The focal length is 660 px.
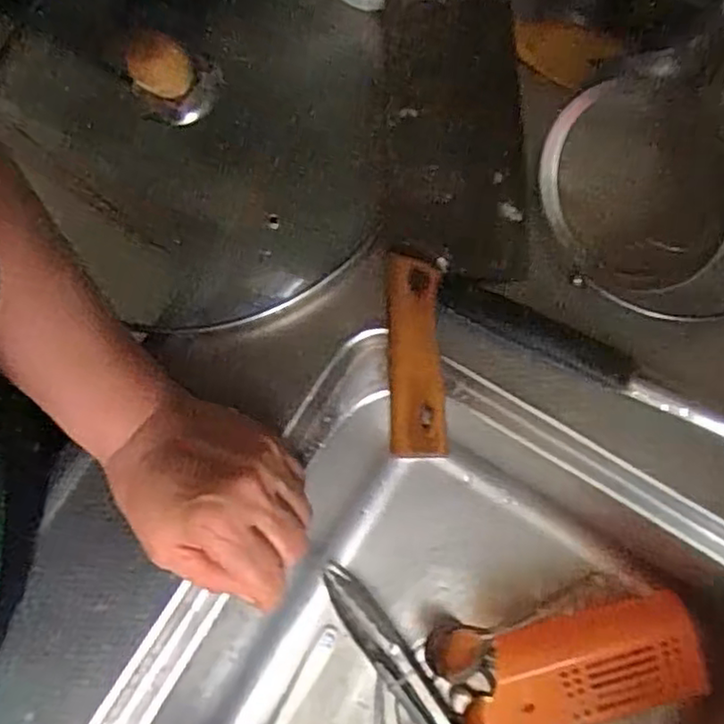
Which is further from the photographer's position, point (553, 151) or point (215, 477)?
point (215, 477)

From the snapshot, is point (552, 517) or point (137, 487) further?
point (552, 517)

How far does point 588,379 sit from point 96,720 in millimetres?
332

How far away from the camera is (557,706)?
52.6cm

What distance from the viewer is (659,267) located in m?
0.384

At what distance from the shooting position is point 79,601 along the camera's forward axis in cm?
41.2

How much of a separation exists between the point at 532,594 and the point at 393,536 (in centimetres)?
13.1

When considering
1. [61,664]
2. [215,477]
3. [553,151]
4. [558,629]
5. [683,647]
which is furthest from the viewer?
[558,629]

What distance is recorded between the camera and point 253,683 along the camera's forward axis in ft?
1.972

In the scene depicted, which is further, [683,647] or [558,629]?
[558,629]

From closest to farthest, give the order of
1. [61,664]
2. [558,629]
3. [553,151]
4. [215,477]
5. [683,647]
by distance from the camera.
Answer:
[553,151] < [215,477] < [61,664] < [683,647] < [558,629]

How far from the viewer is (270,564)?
36.4 cm

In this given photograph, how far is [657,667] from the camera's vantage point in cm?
50.6

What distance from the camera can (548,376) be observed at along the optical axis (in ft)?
1.271

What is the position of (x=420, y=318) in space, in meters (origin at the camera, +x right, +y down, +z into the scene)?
(0.037, -0.027, 0.390)

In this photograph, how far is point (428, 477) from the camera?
0.614m

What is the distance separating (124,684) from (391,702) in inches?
10.45

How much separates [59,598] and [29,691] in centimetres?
4.8

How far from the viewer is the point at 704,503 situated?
370 millimetres

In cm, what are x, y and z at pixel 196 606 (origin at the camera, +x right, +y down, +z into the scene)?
(-9.3, 13.9, 41.4)

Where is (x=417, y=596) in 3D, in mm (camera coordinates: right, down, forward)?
(53, 204, 608)

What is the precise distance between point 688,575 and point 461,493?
0.201 m

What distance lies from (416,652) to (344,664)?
64 millimetres
